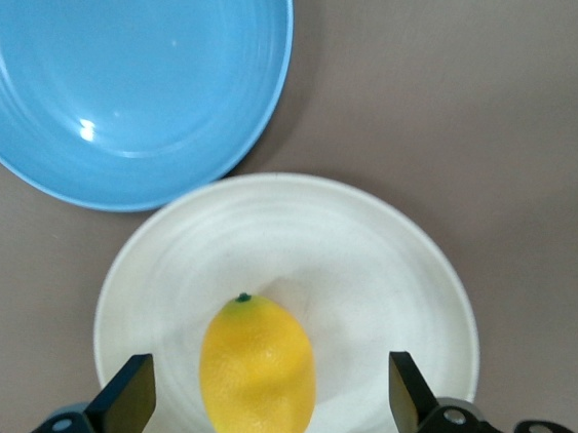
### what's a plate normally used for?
It's used for serving or holding food.

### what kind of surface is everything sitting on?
a plain grey-brown surface

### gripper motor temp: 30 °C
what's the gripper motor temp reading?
30 °C

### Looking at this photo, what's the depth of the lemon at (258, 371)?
Approximately 192 mm

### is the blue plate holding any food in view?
No, the visible part of the blue plate is empty.

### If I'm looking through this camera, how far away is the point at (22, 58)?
Approximately 228 mm

